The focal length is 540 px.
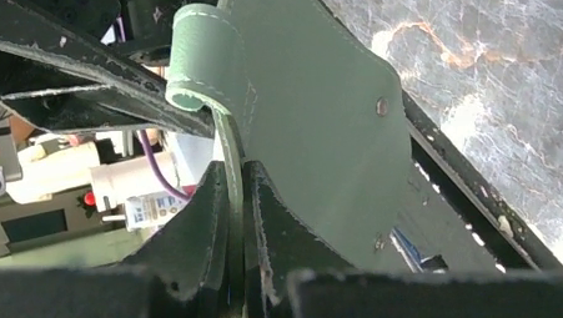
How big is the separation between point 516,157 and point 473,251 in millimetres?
74

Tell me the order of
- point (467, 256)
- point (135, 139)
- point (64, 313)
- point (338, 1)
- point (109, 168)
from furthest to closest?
point (135, 139), point (109, 168), point (338, 1), point (467, 256), point (64, 313)

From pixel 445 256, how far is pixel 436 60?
0.129 metres

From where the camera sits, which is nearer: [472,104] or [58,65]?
[58,65]

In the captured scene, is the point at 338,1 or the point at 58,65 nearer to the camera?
the point at 58,65

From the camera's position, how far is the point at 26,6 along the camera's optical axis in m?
0.147

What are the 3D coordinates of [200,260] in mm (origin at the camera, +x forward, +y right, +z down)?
(80, -12, 15)

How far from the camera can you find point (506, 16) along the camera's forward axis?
0.278 m

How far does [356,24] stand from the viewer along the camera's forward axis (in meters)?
0.400

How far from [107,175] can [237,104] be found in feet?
3.065

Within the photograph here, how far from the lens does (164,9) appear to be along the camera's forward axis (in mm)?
475

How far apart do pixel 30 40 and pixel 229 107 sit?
0.067 meters

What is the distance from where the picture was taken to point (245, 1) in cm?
14.2

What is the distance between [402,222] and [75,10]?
28.2 cm

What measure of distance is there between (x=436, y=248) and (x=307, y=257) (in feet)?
1.015

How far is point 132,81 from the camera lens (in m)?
0.151

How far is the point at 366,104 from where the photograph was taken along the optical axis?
18.4cm

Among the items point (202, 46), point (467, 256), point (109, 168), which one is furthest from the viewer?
point (109, 168)

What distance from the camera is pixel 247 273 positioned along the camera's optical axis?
75mm

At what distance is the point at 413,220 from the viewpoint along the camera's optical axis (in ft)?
1.276

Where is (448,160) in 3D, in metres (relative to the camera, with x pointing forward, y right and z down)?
(0.348, 0.104, 0.000)

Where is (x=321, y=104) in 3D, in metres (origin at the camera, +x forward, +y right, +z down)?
(0.168, 0.012, -0.017)

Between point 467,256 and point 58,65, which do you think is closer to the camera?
point 58,65
